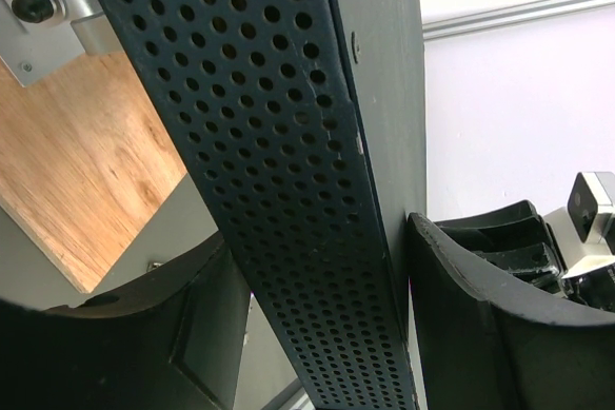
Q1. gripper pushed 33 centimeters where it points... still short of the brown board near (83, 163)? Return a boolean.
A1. False

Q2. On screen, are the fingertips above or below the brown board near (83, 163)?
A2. Below.

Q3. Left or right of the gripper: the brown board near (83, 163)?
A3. Left.

